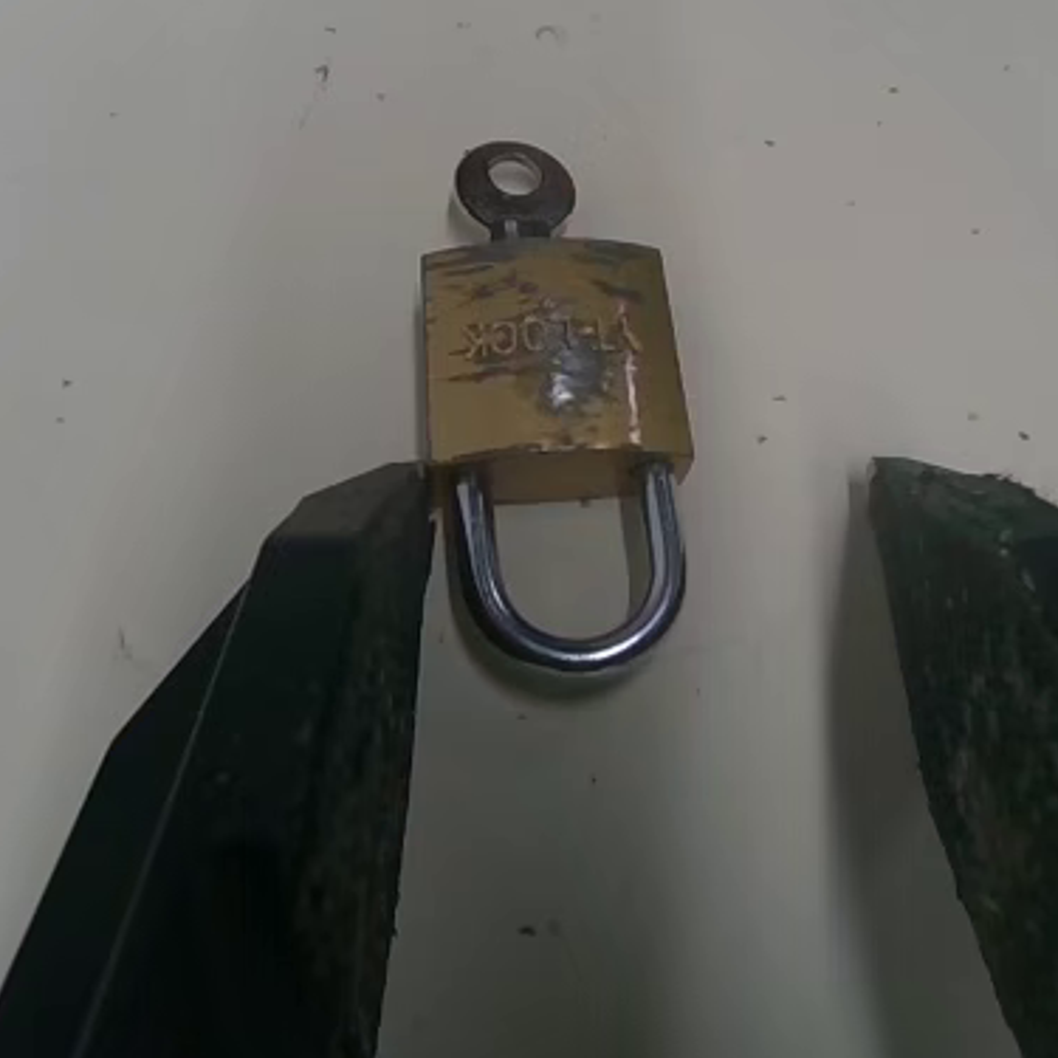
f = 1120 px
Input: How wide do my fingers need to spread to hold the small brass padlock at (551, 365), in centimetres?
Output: Roughly 2.3 cm.
